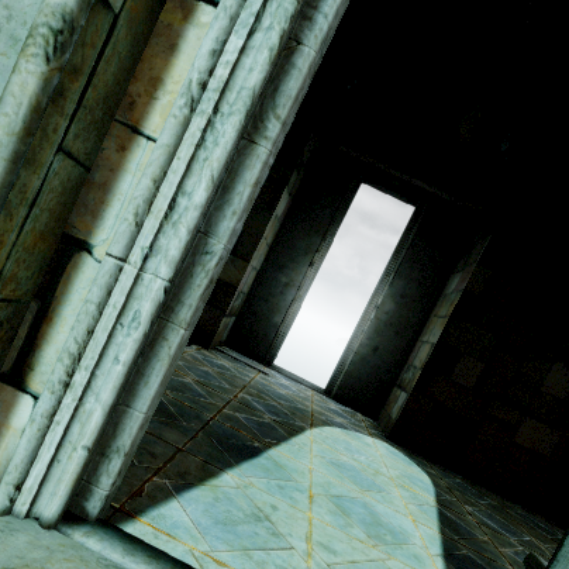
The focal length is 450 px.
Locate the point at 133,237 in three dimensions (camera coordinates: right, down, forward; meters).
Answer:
(-0.48, -0.14, 1.46)

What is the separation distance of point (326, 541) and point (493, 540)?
256 cm

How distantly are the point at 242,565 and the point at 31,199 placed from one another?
1.70m

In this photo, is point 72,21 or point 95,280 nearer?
point 72,21

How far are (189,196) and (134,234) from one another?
22 cm

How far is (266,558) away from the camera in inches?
80.2

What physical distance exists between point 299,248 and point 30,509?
7.01 meters

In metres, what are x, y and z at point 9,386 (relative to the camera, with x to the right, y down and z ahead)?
(-0.96, 0.36, 1.52)

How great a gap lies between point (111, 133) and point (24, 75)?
40cm

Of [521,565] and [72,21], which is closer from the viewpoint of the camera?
[72,21]

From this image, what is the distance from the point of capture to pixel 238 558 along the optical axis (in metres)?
1.93

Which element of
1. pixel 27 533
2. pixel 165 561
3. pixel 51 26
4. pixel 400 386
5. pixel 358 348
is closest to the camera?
pixel 51 26

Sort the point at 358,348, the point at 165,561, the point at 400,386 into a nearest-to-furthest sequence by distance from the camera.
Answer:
the point at 165,561
the point at 400,386
the point at 358,348

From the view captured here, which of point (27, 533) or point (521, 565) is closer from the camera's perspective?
point (27, 533)

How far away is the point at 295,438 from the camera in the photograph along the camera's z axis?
4.32 metres

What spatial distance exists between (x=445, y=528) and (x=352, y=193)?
5920 millimetres

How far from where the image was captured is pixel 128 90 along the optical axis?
5.17 ft

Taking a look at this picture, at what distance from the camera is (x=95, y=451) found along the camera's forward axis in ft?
5.17

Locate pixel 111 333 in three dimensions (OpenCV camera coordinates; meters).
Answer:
(-0.57, 0.17, 1.48)

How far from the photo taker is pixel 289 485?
3.08 m

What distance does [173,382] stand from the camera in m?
4.28

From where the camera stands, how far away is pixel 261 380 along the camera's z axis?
6506mm

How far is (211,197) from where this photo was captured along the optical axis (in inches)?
63.3
